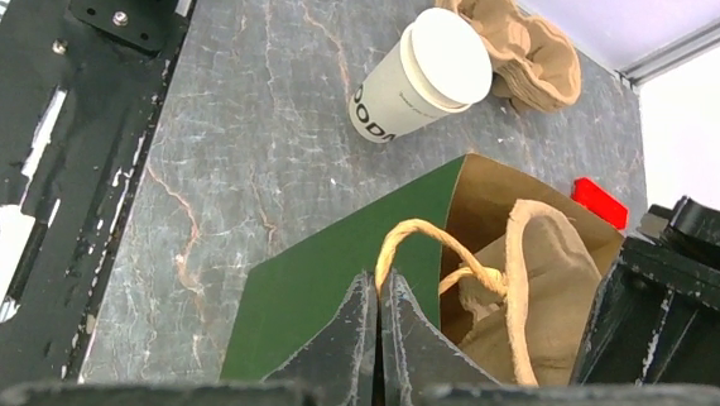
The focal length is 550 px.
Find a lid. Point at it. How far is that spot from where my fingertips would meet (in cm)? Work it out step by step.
Where the fingertips would meet: pixel (380, 286), depth ≈ 15.0 cm
Lid: pixel (446, 42), depth ≈ 46.8 cm
Forward = object depth − fingertip depth = 46.8 − 15.0 = 31.8 cm
Right of the fingertips ≈ 5.3 cm
Down from the fingertips ≈ -17.3 cm
Distance = √(forward² + right² + down²) = √(31.8² + 5.3² + (-17.3)²) = 36.6 cm
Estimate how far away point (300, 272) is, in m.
0.35
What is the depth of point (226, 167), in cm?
46.0
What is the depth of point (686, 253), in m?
0.17
